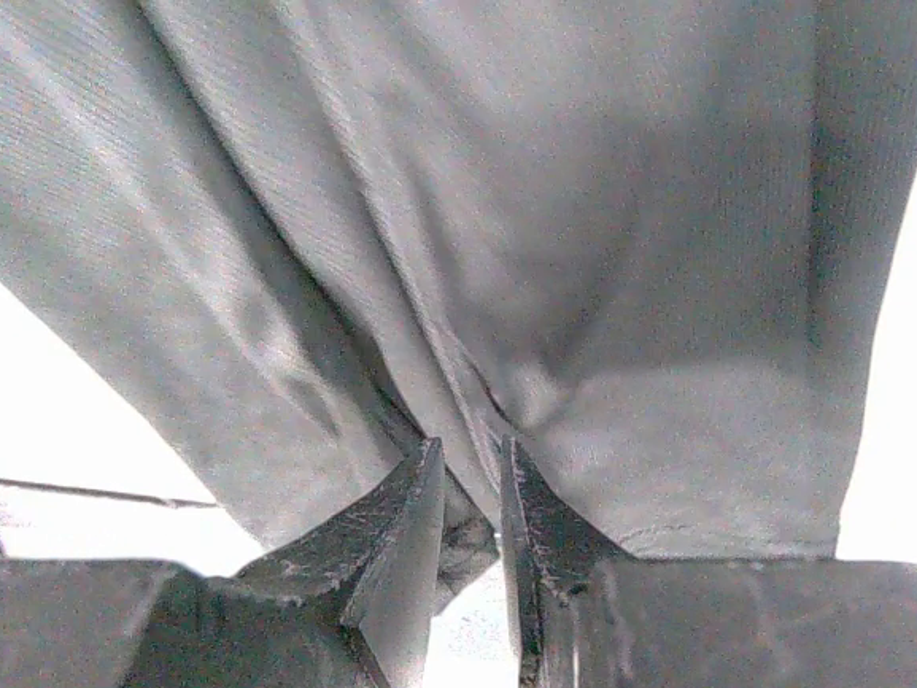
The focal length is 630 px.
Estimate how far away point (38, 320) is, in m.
0.169
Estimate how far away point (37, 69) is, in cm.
12.0
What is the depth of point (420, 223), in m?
0.138
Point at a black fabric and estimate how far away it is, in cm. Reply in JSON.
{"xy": [332, 231], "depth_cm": 14.4}
